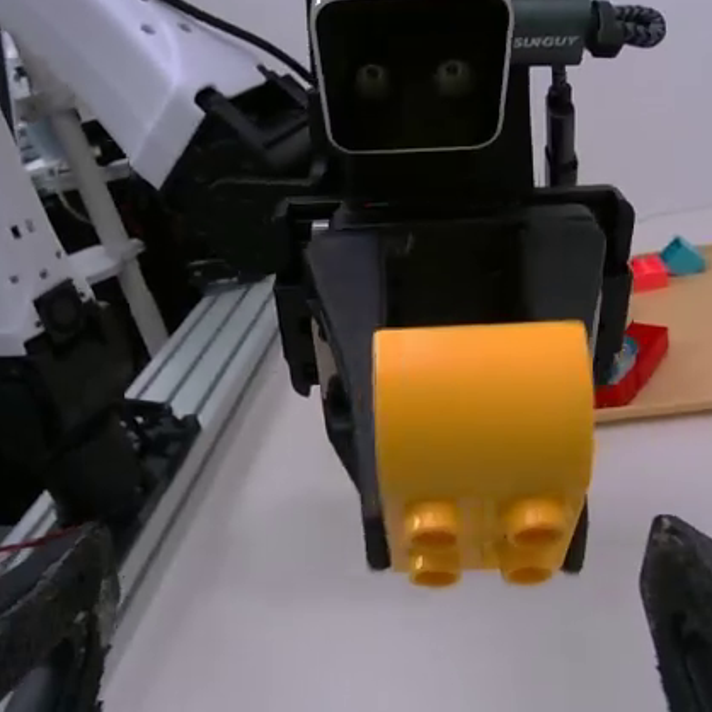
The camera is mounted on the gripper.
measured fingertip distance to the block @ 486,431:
2.3 centimetres
